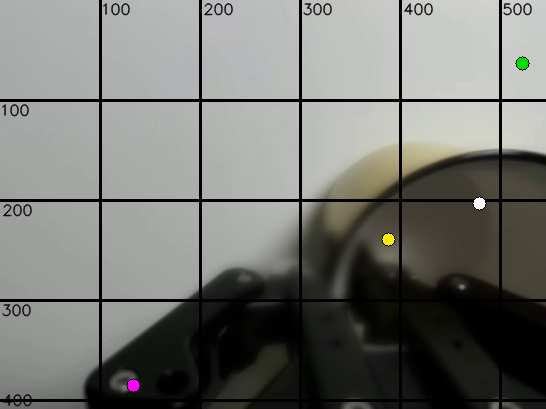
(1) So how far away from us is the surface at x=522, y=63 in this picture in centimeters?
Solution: 19.7
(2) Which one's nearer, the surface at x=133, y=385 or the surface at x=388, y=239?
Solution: surface at x=133, y=385
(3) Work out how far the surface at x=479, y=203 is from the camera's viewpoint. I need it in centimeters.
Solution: 19.2
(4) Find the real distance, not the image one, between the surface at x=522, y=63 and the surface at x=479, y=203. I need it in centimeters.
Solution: 6.8
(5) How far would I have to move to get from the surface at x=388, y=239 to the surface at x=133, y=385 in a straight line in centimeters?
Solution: 16.1
